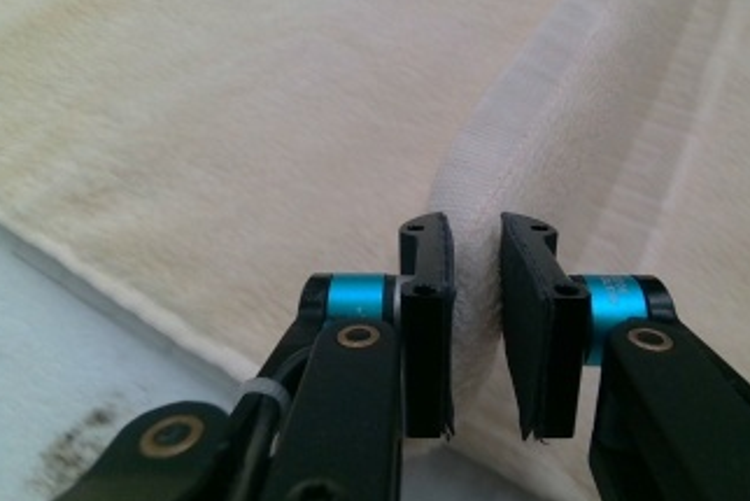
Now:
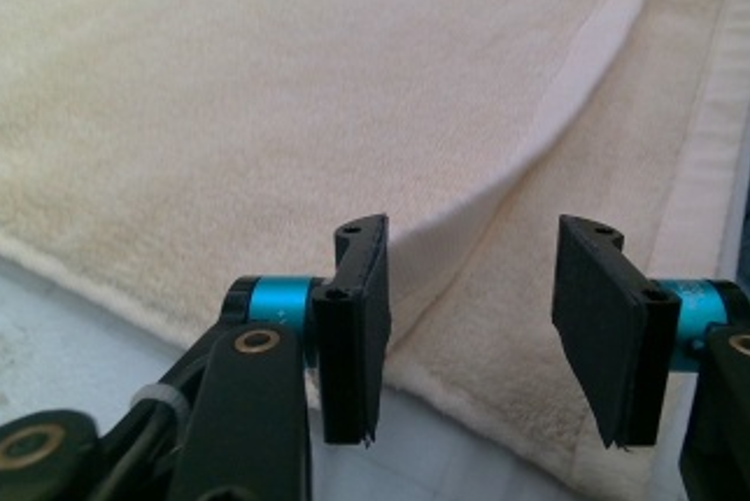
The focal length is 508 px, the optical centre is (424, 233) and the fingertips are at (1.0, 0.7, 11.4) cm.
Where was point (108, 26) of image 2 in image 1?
[227, 76]
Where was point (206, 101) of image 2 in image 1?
[328, 164]
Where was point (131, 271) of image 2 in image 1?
[255, 338]
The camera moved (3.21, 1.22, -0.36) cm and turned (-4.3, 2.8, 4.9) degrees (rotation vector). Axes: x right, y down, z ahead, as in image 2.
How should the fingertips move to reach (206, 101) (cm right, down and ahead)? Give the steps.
Match in image 1: (328, 164)
Lens distortion: small
With the camera's turn undone = (328, 164) rotated by (4.3, -2.8, -4.9) degrees = (293, 134)
Parallax in x = 293 - 206 = 87 px
Pixels from centre = 293 - 424 = -131 px
Depth = (focal length * move right - pixels from centre * move ahead) / parallax = (508 * 3.21 - (-131) * (-0.36)) / 87 = (1630.68 - 47.16) / 87 = 1583.52 / 87 = 18.2 cm
Right of the camera = (x - centre x) * depth / focal length = (206 - 424) * 18.2 / 508 = -7.8 cm
Down from the camera = (y - centre y) * depth / focal length = (101 - 233) * 18.2 / 508 = -4.7 cm
Offset = (right, down, depth) - fingertips = (-7.8, -4.7, 18.2) - (1.0, 0.7, 11.4) = (-8.8, -5.4, 6.8) cm
Is that point where the fingertips would close? no
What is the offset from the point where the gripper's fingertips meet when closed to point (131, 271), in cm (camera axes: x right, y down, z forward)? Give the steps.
Match in image 1: (255, 338)
Lens distortion: small
With the camera's turn undone = (255, 338) rotated by (4.3, -2.8, -4.9) degrees = (238, 315)
Parallax in x = 238 - 131 = 107 px
Pixels from centre = 238 - 424 = -186 px
Depth = (focal length * move right - pixels from centre * move ahead) / parallax = (508 * 3.21 - (-186) * (-0.36)) / 107 = (1630.68 - 66.96) / 107 = 1563.72 / 107 = 14.6 cm
Right of the camera = (x - centre x) * depth / focal length = (131 - 424) * 14.6 / 508 = -8.4 cm
Down from the camera = (y - centre y) * depth / focal length = (271 - 233) * 14.6 / 508 = 1.1 cm
Offset = (right, down, depth) - fingertips = (-8.4, 1.1, 14.6) - (1.0, 0.7, 11.4) = (-9.4, 0.4, 3.2) cm
Is that point where the fingertips would close? no
